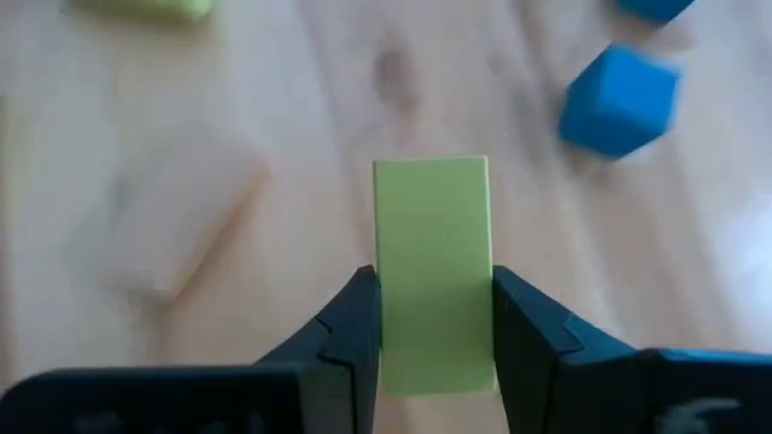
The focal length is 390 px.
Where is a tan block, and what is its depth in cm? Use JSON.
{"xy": [181, 223], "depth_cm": 15.0}
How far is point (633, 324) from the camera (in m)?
0.160
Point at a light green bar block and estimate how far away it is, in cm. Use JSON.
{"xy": [432, 247], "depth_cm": 10.1}
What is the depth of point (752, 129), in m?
0.187
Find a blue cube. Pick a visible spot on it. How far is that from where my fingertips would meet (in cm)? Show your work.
Where the fingertips would meet: pixel (432, 285), depth ~ 10.9 cm
Blue cube: pixel (615, 99), depth ~ 14.7 cm
Forward = object depth - fingertip depth = 14.7 - 10.9 = 3.8 cm
Right of the fingertips ~ 7.3 cm
Down from the fingertips ~ -6.4 cm
Distance = sqrt(forward**2 + right**2 + down**2) = sqrt(3.8**2 + 7.3**2 + (-6.4)**2) = 10.4 cm
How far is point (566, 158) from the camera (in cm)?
17.3
